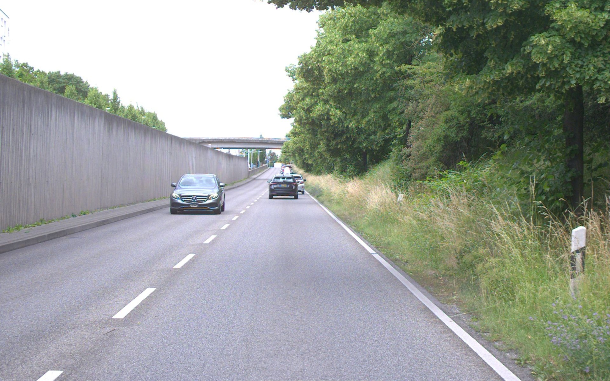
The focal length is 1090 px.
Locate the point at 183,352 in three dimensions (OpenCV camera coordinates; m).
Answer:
(-1.00, 1.39, 9.12)

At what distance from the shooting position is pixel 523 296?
11280 mm

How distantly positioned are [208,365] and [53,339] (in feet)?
6.17

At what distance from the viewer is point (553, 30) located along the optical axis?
14.0 meters

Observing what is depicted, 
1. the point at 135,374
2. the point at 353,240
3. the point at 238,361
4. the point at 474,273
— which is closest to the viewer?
the point at 135,374

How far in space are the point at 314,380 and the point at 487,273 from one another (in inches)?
188

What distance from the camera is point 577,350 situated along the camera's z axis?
25.6 ft

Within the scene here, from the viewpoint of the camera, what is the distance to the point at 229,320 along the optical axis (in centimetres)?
1134

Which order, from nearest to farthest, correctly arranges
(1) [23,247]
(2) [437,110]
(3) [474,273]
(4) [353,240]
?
(3) [474,273], (1) [23,247], (4) [353,240], (2) [437,110]

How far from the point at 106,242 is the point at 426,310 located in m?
12.2

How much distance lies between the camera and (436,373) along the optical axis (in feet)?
27.7

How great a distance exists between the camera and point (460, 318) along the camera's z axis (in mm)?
11391

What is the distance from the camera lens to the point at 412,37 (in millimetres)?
33523

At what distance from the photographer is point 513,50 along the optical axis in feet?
46.3

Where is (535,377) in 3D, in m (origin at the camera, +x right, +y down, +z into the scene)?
(1.78, 1.45, 8.32)

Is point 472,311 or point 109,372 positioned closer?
point 109,372

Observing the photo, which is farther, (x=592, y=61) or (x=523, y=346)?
(x=592, y=61)

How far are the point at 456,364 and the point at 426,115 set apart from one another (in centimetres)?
2578

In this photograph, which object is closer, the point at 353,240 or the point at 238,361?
the point at 238,361

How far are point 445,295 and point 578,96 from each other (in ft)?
12.2

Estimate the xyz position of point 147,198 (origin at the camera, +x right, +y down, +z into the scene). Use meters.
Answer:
(-6.43, 0.47, 44.97)

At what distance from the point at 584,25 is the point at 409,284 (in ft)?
14.8

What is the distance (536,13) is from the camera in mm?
13140
